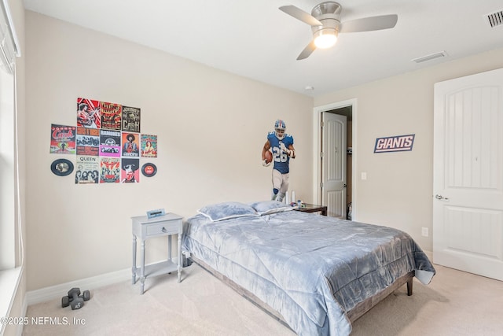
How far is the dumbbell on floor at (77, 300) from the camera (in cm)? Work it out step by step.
Edge pixels: (61, 298), (90, 298)
Physical span ≈ 25.0 cm
Span in the image = 90 - 61 = 29 px
Focal length ≈ 250 px
Distance = focal length * physical span / span in the image = 250 * 25.0 / 29 = 215.5 cm
